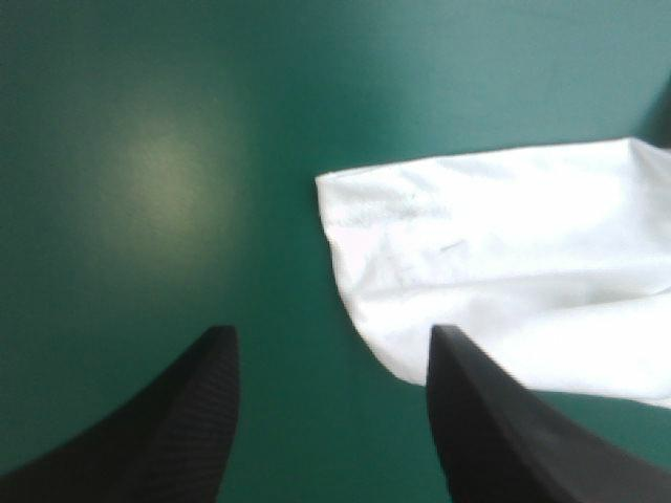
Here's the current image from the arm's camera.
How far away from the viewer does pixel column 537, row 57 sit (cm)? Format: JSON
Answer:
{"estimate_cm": 18.2}
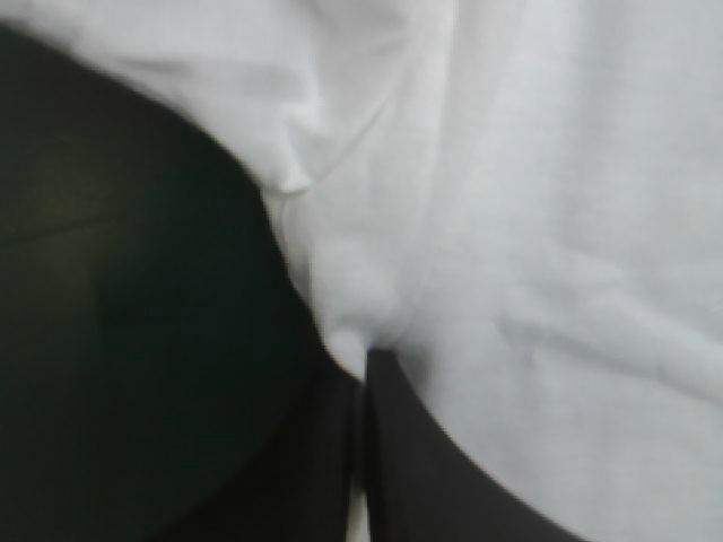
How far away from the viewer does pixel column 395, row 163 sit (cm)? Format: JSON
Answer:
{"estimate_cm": 11.2}
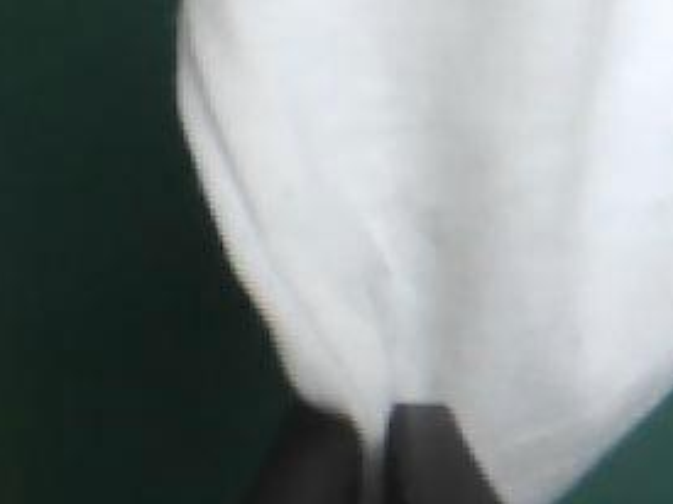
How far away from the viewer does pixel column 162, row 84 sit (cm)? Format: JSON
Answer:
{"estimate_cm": 18.1}
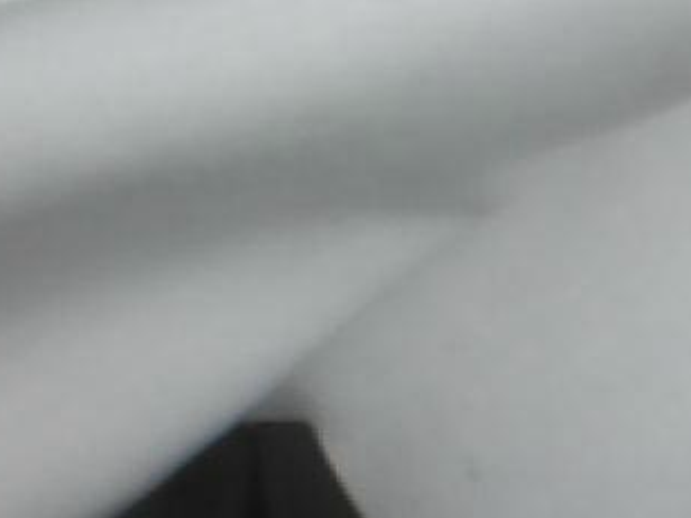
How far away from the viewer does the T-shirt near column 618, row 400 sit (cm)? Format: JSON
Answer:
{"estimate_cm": 12.7}
